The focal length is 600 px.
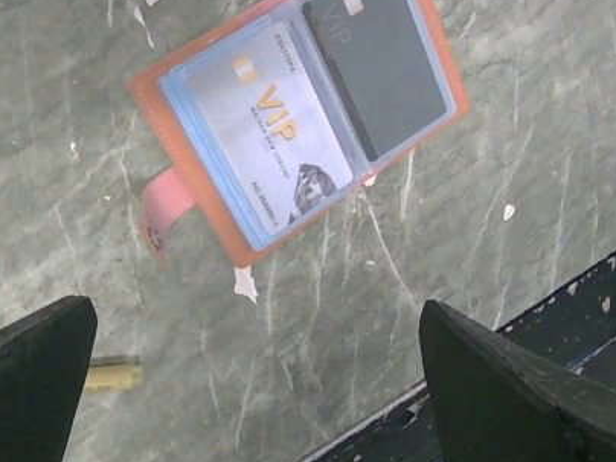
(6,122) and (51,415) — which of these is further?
(6,122)

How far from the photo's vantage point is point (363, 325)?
0.342 meters

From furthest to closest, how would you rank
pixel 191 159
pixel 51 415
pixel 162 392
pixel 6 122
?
pixel 162 392
pixel 191 159
pixel 6 122
pixel 51 415

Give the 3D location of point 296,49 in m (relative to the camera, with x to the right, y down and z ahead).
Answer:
(-0.006, -0.084, 0.279)

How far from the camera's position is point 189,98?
260 millimetres

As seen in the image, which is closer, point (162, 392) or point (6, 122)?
point (6, 122)

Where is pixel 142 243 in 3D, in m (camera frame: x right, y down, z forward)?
(-0.076, 0.006, 0.272)

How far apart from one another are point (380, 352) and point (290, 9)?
19.6 centimetres

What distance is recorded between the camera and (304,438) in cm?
33.9

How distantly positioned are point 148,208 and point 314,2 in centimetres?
12.4

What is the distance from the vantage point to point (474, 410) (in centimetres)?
10.8

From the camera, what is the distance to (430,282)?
1.177ft

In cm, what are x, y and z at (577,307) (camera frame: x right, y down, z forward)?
(18.8, 5.4, 42.6)

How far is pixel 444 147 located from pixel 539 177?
0.080 metres

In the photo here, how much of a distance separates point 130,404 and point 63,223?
0.313ft

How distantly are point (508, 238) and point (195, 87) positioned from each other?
0.733 ft

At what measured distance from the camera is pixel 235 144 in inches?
10.75

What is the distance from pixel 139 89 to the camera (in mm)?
255

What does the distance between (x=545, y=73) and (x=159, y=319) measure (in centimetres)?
26.9

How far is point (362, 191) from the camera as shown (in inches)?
12.72

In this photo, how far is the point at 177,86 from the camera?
25.8cm

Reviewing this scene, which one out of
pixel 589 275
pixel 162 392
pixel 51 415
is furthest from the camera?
pixel 589 275
